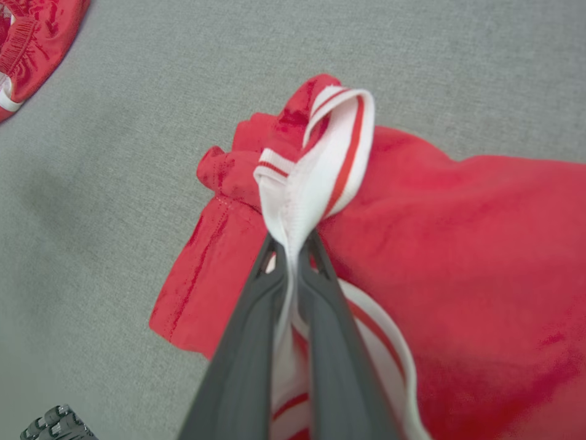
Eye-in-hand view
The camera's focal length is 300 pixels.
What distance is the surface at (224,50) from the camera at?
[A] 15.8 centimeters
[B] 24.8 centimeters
[B] 24.8 centimeters

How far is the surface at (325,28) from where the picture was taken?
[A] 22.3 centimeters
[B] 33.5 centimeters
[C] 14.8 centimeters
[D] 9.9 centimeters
[A] 22.3 centimeters

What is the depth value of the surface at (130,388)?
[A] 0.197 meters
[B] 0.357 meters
[A] 0.197 meters

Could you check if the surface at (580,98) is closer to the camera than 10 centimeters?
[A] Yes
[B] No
[B] No

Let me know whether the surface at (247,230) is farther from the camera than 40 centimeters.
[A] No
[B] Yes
[A] No

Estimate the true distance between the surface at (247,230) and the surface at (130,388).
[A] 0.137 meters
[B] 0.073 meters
[A] 0.137 meters

